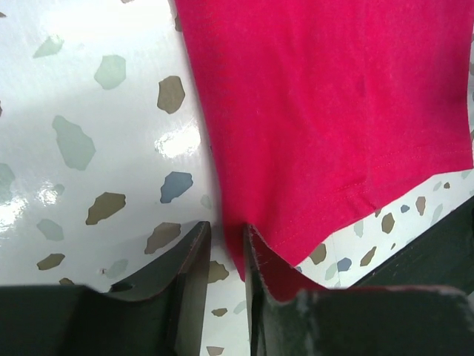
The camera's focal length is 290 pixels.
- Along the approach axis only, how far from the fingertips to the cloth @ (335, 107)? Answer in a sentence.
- Ignoring sideways offset, the cloth @ (335, 107) is ahead of the fingertips along the tool axis by 2.2 in.
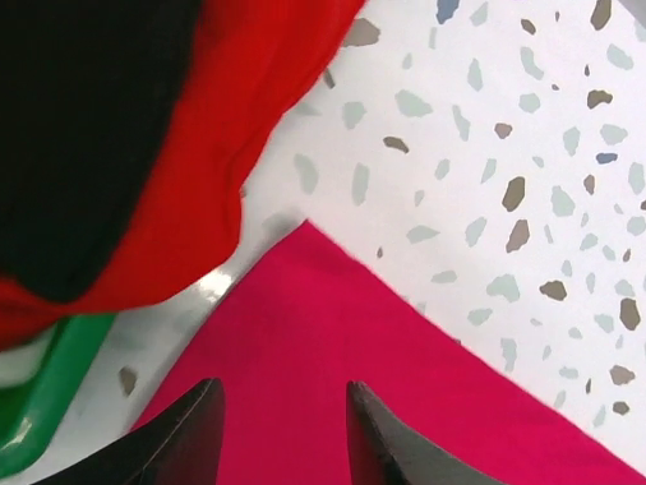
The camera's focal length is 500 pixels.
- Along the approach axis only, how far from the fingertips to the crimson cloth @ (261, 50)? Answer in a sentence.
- Ignoring sideways offset, the crimson cloth @ (261, 50) is ahead of the fingertips along the tool axis by 3.4 in.
